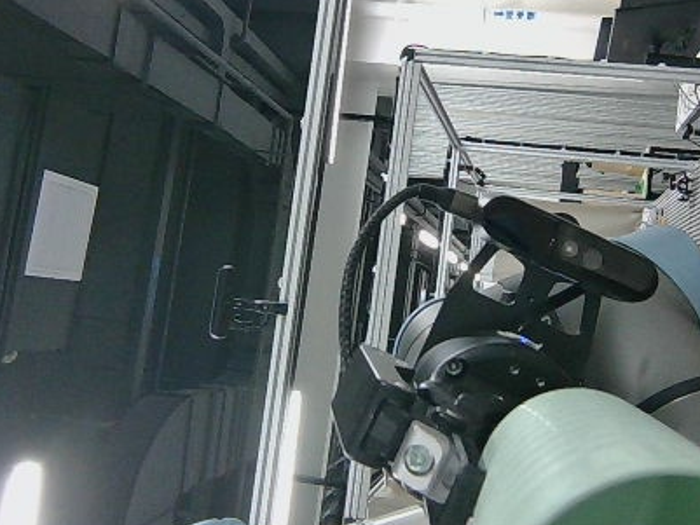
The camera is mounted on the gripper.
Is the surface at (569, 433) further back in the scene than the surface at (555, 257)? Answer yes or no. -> no
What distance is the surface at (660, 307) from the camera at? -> 422 mm
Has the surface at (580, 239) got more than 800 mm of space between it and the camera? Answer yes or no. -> no
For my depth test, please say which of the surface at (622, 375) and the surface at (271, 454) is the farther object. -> the surface at (271, 454)
